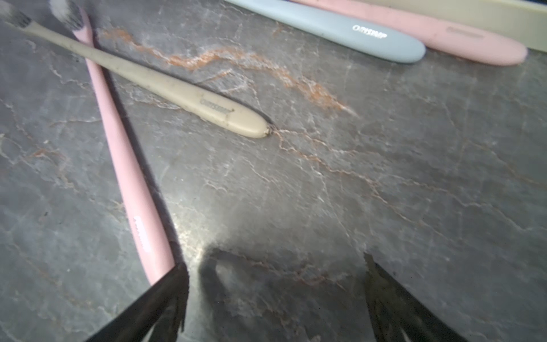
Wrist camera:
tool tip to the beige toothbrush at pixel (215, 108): 0.090 metres
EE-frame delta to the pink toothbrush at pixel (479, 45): right by 0.108 metres, up by 0.096 metres and forward by 0.056 metres
